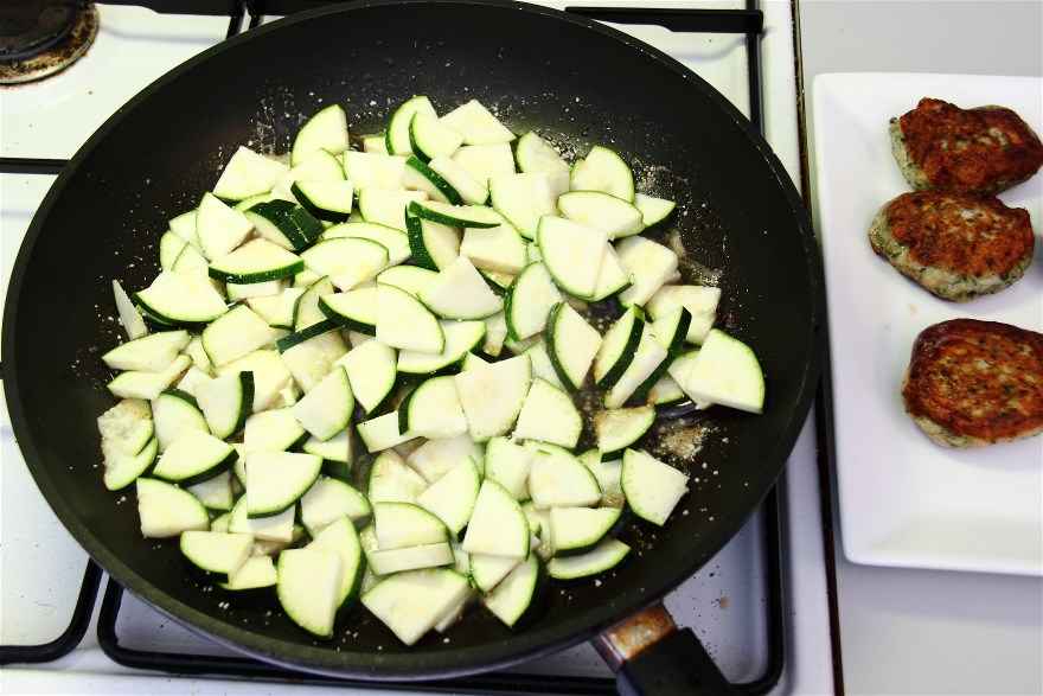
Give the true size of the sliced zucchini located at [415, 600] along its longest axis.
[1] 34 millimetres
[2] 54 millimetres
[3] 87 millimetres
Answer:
1
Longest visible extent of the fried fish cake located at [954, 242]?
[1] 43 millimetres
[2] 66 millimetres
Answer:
2
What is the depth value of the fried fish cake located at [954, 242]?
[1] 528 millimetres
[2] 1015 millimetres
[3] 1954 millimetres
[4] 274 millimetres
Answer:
1
